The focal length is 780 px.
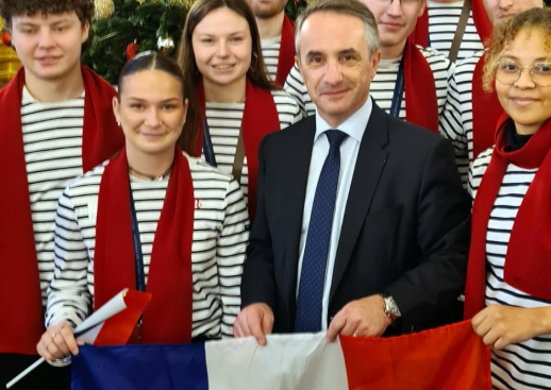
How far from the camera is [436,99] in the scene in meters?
2.39

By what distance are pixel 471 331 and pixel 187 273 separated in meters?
0.71

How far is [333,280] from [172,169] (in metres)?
0.53

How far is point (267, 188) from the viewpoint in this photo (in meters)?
1.96

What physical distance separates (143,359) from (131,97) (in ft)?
2.20

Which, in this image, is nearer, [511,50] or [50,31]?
[511,50]

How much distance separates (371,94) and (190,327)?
910mm

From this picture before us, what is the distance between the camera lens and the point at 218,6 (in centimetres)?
231

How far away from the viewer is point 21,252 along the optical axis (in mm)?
2140

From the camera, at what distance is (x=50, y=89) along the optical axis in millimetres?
2172

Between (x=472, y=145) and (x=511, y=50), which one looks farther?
(x=472, y=145)

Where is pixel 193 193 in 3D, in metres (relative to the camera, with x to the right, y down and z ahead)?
(-0.21, 0.00, 1.99)

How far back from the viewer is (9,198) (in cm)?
211

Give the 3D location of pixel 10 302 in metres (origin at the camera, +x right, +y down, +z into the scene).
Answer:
(-0.73, 0.29, 2.17)

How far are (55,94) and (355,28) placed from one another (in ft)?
2.83

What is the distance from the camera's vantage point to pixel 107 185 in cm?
199

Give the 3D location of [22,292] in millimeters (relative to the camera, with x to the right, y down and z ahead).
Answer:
(-694, 269, 2170)

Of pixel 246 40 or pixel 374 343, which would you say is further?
pixel 246 40

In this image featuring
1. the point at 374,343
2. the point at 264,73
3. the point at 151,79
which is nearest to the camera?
the point at 374,343

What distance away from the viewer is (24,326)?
2.18 meters

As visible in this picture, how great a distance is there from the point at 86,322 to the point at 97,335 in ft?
0.14

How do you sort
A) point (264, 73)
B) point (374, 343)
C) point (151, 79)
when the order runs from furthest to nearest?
point (264, 73), point (151, 79), point (374, 343)

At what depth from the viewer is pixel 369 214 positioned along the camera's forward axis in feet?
6.00
